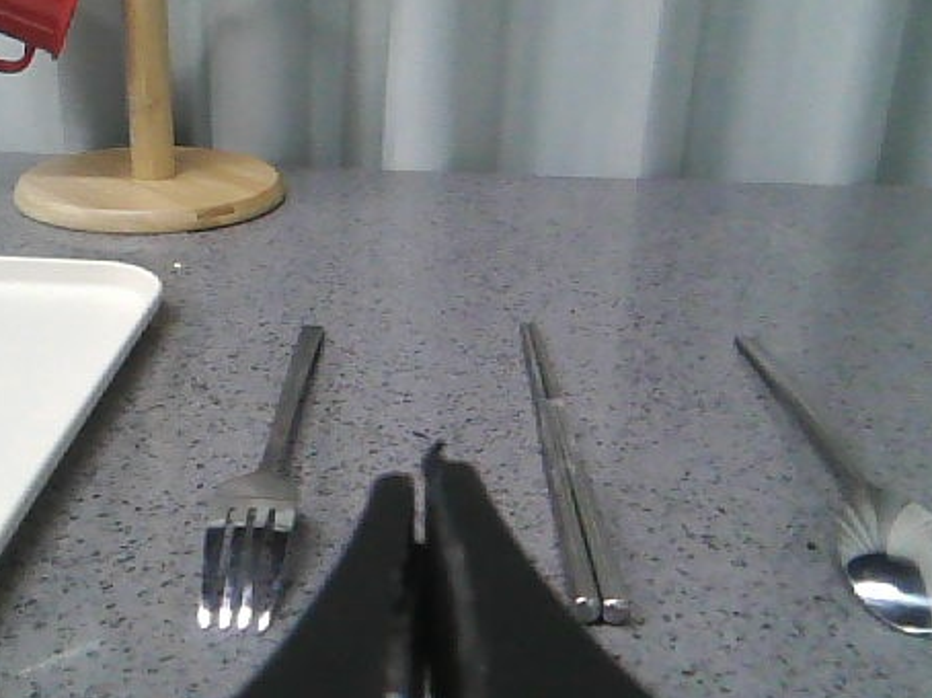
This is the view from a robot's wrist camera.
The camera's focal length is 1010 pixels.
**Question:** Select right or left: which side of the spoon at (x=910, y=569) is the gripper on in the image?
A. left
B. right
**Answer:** A

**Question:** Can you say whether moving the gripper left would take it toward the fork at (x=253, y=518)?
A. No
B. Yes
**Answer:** B

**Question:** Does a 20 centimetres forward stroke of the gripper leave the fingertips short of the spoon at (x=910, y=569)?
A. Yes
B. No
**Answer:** B

